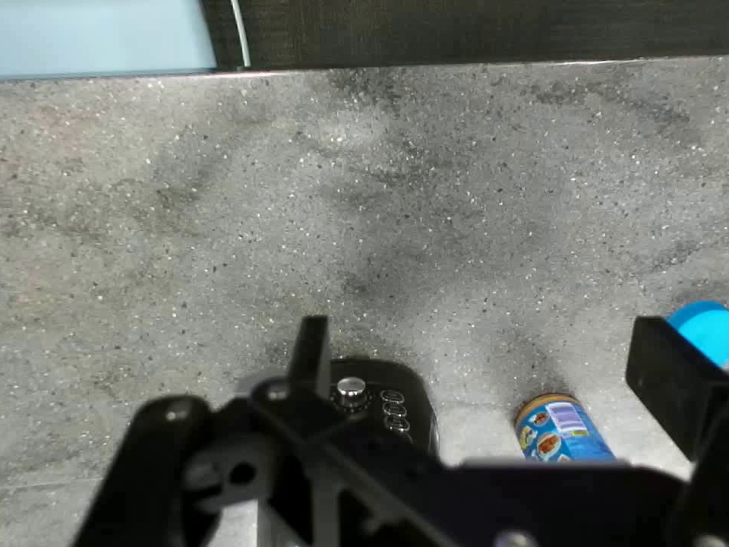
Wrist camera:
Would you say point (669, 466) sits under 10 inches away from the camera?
No.

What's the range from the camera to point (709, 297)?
21.0 inches.

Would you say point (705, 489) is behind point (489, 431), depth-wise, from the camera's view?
No.

